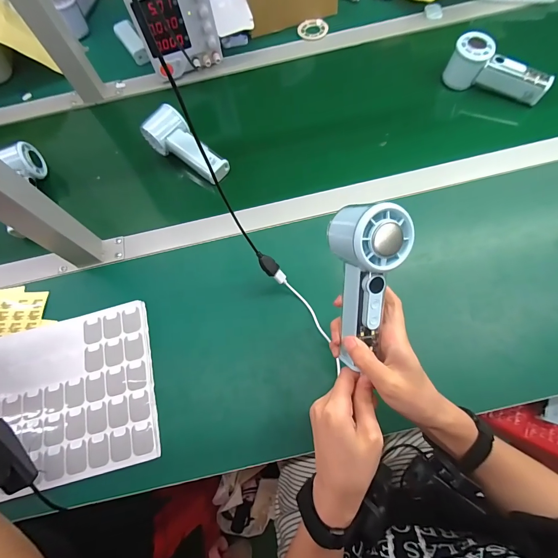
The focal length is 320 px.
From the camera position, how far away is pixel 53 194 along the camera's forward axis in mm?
576

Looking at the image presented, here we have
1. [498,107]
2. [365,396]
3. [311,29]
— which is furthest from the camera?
[311,29]

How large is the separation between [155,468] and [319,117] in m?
0.824

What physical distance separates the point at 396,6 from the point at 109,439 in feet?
2.974

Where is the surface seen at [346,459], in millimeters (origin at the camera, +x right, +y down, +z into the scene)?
(57, 152, 268)

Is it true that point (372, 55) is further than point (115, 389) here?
Yes

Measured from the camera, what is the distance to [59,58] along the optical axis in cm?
52.6

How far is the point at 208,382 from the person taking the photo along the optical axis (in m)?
0.405

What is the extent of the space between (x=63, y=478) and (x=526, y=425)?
0.759 meters

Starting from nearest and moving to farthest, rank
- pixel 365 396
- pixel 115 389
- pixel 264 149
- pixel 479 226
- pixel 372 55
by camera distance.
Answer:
pixel 365 396
pixel 115 389
pixel 479 226
pixel 372 55
pixel 264 149

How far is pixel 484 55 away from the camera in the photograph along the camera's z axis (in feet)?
1.653

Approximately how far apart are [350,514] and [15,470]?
320 mm

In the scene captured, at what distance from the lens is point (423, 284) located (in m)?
0.428

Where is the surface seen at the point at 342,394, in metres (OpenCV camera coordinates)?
(0.056, 0.103, 0.285)

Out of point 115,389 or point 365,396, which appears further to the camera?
point 115,389

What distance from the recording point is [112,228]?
1.219 metres

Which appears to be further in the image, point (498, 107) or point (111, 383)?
point (498, 107)

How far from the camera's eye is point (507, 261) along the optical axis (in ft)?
1.409

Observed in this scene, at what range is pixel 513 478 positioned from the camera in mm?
320

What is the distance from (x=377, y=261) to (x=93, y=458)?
0.388m

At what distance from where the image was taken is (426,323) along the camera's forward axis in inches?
16.30

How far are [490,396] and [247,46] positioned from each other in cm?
72.4

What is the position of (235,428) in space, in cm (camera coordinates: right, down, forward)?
(-5.2, 17.7, 38.0)
